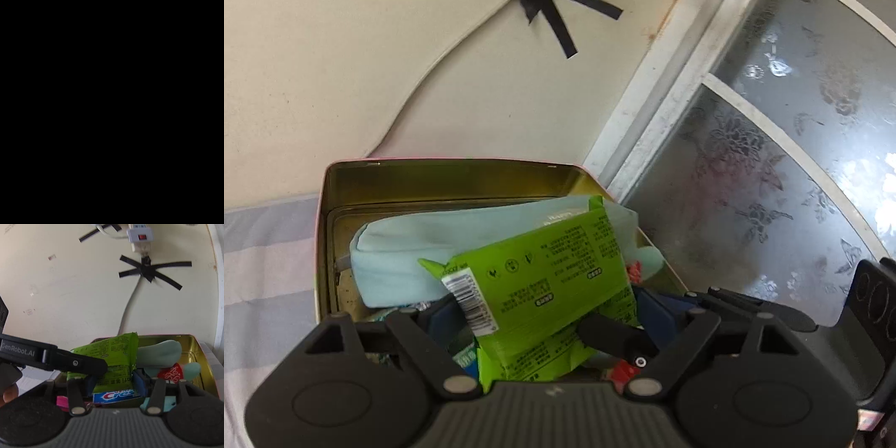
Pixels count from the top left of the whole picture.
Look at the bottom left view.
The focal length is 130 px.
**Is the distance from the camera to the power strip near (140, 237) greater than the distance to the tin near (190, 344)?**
no

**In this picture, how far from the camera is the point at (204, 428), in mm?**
about 33 millimetres

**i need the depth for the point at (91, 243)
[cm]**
about 31.3 centimetres

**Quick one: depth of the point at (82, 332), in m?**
about 0.446 metres

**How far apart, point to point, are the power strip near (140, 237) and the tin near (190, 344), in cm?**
about 30.4 centimetres

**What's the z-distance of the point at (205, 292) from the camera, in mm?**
about 316 millimetres

